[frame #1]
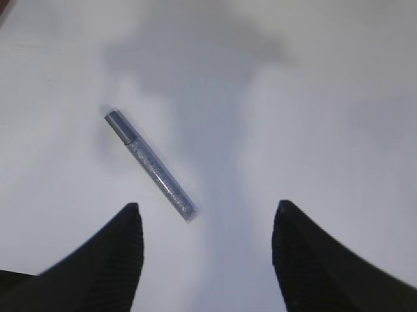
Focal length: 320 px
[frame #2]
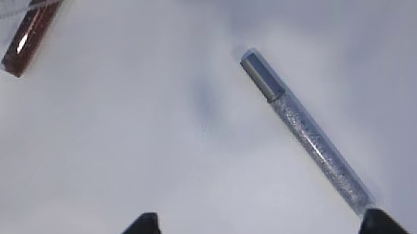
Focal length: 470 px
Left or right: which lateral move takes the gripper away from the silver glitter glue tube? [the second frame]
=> left
